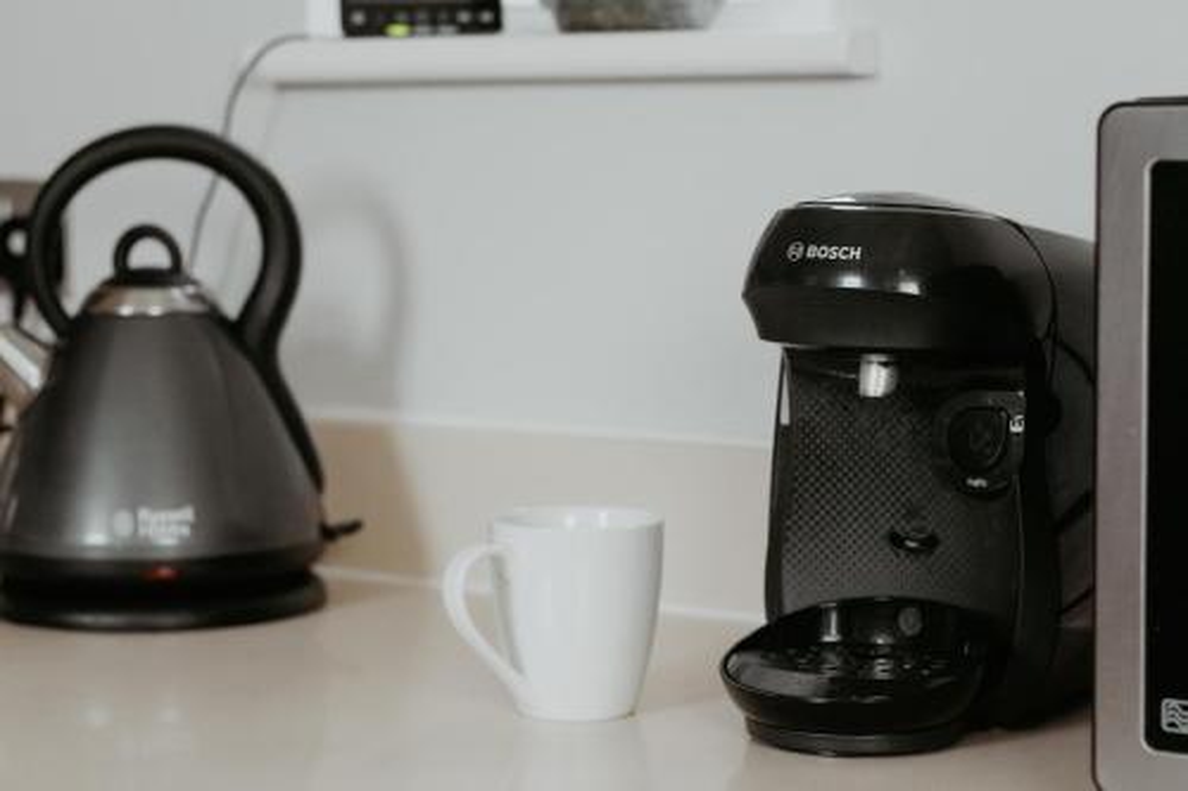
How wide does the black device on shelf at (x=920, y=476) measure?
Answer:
0.15 m.
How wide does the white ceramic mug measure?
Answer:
0.10 m.
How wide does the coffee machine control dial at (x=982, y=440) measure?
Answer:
0.05 m.
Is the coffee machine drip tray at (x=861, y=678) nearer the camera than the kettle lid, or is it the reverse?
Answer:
The coffee machine drip tray.
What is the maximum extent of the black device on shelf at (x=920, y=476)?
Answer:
0.25 m.
